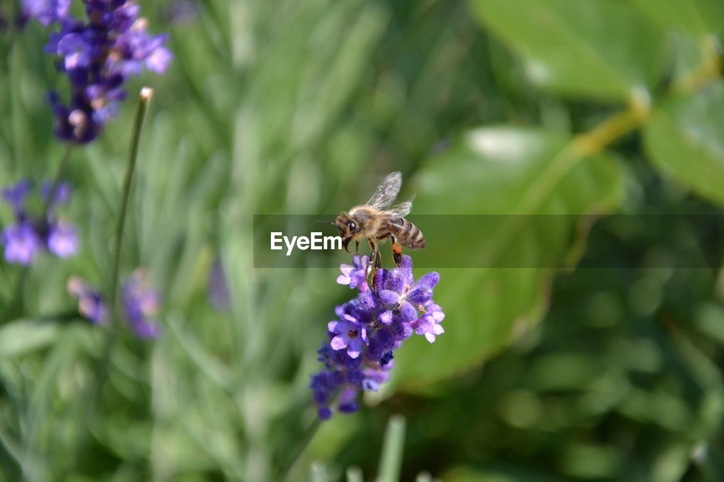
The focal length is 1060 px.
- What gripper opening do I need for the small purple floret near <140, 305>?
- about 7 millimeters
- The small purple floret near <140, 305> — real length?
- about 13 millimeters
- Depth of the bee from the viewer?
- about 152 millimeters
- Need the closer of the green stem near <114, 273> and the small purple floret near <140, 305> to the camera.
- the green stem
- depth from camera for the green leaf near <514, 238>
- about 186 millimeters
